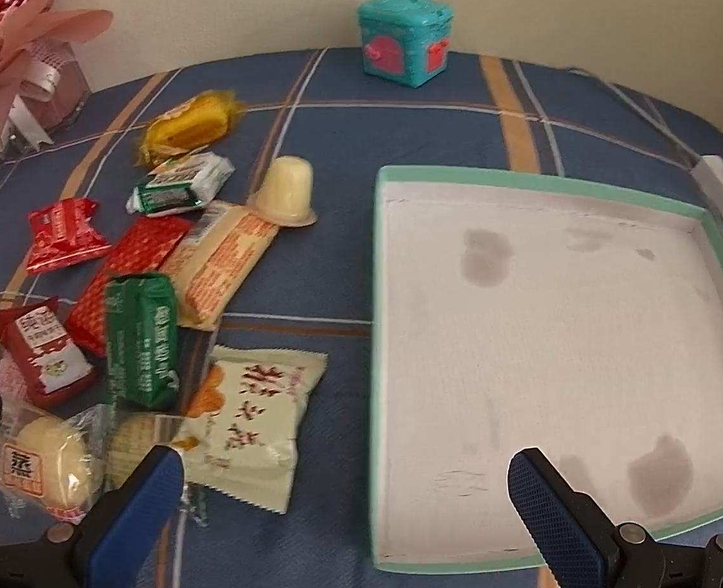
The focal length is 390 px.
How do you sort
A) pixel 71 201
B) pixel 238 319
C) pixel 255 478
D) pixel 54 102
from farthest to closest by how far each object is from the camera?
1. pixel 54 102
2. pixel 71 201
3. pixel 238 319
4. pixel 255 478

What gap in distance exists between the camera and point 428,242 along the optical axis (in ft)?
0.823

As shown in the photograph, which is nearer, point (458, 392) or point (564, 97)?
point (458, 392)

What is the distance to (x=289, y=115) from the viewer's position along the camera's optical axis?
337 millimetres

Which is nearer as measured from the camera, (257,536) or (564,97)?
(257,536)

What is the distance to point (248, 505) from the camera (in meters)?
0.173

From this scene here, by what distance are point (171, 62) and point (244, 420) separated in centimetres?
51.8

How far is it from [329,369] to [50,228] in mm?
249

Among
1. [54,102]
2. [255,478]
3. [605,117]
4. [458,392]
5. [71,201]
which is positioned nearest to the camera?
[255,478]

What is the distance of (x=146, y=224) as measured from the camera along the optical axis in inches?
10.78

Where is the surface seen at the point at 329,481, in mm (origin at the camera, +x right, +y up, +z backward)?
(-15, -93, -179)

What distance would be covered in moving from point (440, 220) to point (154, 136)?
0.251m

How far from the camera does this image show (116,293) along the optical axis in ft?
0.625

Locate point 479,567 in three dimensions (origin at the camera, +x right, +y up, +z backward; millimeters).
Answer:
(53, -115, -132)

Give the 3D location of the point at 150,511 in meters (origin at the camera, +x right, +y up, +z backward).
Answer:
(-0.051, -0.051, -0.073)

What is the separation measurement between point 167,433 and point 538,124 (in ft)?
1.260

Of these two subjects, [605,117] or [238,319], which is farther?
[605,117]

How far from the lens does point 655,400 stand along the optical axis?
0.188 meters

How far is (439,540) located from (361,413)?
78mm

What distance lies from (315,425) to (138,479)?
0.415 ft

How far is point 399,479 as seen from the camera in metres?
0.177

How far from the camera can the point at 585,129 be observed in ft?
1.063

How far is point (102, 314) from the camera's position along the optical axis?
0.742ft
